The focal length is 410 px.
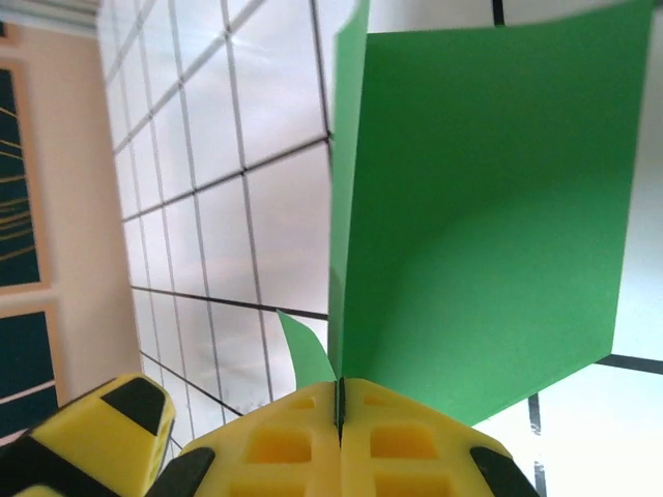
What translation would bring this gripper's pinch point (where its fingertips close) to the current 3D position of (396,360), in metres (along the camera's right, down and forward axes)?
(0.023, 0.007, 0.065)

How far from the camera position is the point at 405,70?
131 millimetres

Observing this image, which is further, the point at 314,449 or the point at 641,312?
the point at 641,312

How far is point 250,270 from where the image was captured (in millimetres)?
309

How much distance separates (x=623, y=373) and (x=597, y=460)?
33 millimetres

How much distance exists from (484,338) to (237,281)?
8.87 inches

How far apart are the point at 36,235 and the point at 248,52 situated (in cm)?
49.7

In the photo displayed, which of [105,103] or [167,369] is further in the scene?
[105,103]

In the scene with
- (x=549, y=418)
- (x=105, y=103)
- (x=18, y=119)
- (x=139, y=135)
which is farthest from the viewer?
(x=105, y=103)

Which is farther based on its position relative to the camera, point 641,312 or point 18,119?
point 18,119

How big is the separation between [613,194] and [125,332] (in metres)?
0.676

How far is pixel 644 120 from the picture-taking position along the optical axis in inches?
4.44

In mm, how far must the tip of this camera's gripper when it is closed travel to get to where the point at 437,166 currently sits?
82

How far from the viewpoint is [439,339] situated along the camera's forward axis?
150 millimetres

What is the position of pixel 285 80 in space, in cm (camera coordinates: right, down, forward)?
(-2.7, -10.4, 24.5)

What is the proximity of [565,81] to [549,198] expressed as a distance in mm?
35

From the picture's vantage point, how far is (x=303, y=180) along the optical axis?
24.2 cm

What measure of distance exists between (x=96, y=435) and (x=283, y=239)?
145 millimetres

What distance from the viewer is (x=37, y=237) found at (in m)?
0.587

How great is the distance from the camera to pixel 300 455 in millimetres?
71

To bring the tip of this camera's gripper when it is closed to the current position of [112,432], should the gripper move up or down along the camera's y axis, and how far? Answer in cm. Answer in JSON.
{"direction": "down", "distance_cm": 4.5}

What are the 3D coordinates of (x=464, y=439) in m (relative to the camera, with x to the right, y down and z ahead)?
(0.021, 0.030, 0.065)

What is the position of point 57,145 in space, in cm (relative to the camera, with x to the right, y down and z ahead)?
(-40.7, -16.0, 60.3)

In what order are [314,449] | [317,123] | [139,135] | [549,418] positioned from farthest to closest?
1. [139,135]
2. [317,123]
3. [549,418]
4. [314,449]

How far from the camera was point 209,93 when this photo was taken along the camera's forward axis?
1.075ft

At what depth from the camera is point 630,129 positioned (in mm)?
115

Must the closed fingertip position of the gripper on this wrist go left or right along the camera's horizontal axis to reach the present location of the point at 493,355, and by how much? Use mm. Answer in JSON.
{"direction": "right", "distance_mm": 56}
